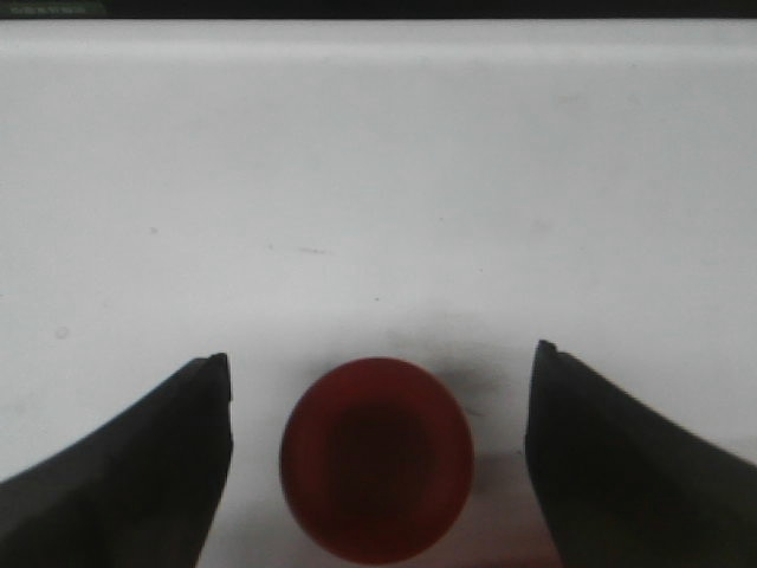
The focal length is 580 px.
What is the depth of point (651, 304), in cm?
19.6
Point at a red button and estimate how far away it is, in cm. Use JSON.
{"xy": [376, 446], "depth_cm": 10.9}
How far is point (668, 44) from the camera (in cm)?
22.3
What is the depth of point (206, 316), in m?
0.185
